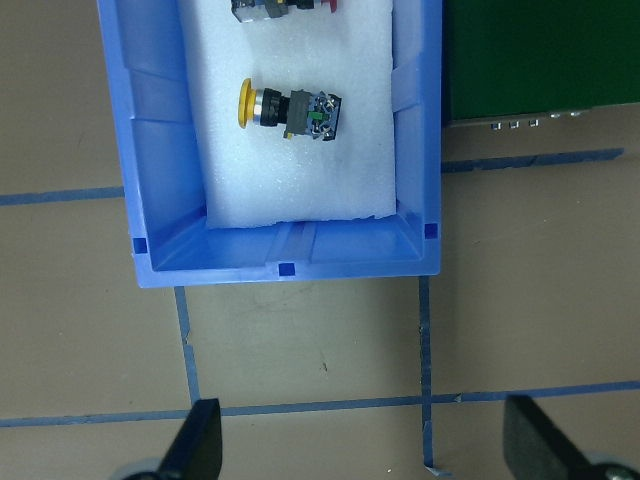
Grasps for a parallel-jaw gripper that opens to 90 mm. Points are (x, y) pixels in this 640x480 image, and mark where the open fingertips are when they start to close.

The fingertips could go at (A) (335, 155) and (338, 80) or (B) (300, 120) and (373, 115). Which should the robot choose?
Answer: A

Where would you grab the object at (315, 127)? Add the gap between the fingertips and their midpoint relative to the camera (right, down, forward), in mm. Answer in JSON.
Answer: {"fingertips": [[238, 89], [345, 115]], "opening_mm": 90, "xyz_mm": [-26, -112, 378]}

